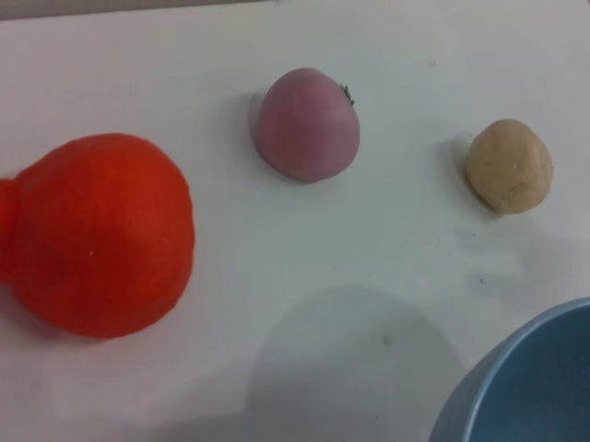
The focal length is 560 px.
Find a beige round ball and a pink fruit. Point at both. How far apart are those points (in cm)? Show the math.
Beige round ball: at (509, 166), depth ≈ 37.5 cm
Pink fruit: at (306, 124), depth ≈ 30.0 cm
Gap in the image plane ≈ 13.7 cm
Depth gap = 37.5 - 30.0 = 7.5 cm
Total distance = √(gap in the image plane² + depth gap²) = √(13.7² + 7.5²) = 15.6 cm
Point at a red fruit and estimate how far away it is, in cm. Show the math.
Position in the image: (97, 235)
Opposite edges: (97, 135), (97, 338)
Span in pixels = 338 - 135 = 203 px
Physical span ≈ 8.1 cm
Distance = focal length × physical span / span in pixels = 560 × 8.1 / 203 = 22.3 cm
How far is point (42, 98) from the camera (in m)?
0.283
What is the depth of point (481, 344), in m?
0.338
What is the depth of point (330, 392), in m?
0.279
